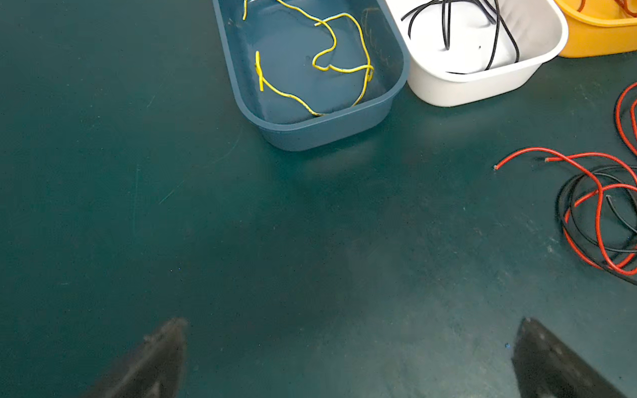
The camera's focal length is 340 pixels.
sensor-to-point column 204, row 124 distance: 14.6 inches
point column 532, row 235 observed depth: 11.8 inches
point column 115, row 302 range from camera: 12.6 inches
proximity winner point column 615, row 369 vs point column 47, row 76: point column 615, row 369
